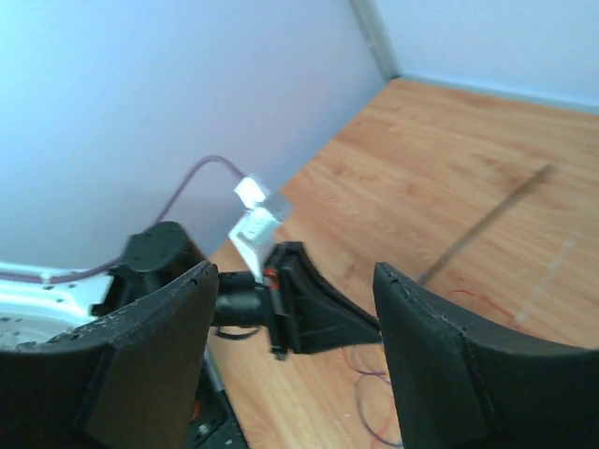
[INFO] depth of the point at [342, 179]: 30 in.
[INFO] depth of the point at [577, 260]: 17 in.
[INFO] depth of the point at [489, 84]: 27 in.
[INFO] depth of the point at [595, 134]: 20 in.
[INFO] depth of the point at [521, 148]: 22 in.
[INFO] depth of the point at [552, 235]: 18 in.
